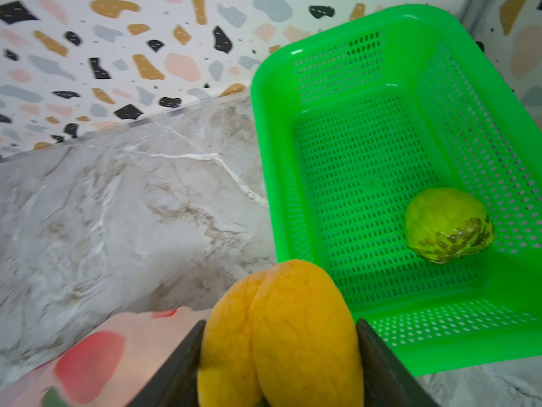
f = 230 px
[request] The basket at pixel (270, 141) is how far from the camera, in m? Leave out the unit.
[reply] 0.276
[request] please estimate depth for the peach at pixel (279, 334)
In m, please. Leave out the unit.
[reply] 0.070
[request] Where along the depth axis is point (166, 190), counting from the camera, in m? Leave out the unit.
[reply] 0.415
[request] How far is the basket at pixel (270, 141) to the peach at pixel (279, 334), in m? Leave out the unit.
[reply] 0.232
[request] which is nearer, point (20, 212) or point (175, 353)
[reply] point (175, 353)
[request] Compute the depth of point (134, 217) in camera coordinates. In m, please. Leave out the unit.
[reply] 0.414
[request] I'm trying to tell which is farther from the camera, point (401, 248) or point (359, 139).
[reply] point (359, 139)
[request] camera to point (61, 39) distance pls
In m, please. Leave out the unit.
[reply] 0.374
